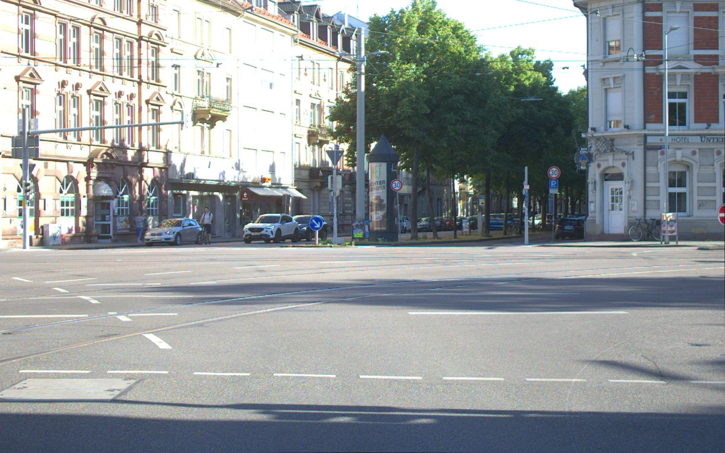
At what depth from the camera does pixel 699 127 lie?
57439 mm

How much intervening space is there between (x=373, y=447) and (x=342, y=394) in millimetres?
2058

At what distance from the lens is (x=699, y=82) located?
57.5m

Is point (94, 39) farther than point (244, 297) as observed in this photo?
Yes

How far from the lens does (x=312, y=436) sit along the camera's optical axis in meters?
8.26

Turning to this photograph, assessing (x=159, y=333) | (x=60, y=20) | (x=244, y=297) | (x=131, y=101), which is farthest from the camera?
(x=131, y=101)

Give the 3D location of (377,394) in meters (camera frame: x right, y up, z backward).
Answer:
(0.14, -1.33, -10.06)

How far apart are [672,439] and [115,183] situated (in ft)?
203

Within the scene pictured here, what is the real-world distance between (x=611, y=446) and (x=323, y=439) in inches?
71.4

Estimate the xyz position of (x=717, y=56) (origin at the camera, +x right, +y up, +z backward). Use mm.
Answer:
(15860, 7328, -57480)

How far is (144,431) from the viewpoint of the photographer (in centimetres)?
830

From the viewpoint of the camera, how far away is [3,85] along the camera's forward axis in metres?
58.9

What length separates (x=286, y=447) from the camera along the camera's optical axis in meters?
7.91

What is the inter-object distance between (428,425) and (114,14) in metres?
62.9

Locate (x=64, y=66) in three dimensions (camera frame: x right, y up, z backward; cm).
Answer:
(-1458, 761, -6389)

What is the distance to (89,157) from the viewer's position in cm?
6645

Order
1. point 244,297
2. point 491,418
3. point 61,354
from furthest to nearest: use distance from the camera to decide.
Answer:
point 244,297, point 61,354, point 491,418

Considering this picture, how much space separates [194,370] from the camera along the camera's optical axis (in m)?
11.1

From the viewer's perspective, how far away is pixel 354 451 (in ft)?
25.7

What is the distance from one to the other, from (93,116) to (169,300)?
50.2 m

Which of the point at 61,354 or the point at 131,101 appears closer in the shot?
the point at 61,354

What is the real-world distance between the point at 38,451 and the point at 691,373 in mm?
6195

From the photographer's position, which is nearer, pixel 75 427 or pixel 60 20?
pixel 75 427
